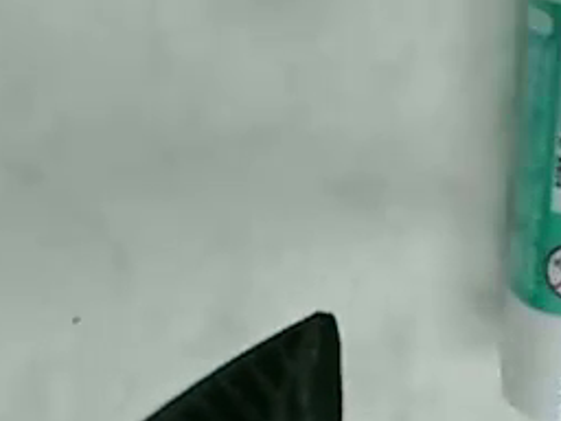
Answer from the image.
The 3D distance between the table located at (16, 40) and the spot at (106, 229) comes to 1.4 inches.
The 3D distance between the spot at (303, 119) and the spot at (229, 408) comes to 2.6 inches.
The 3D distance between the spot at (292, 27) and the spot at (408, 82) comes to 0.8 inches.
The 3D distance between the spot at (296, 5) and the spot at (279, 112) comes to 0.7 inches.
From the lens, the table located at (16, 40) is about 6.8 inches away.
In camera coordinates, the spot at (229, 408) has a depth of 4.7 inches.
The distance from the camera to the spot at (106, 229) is 7.3 inches.
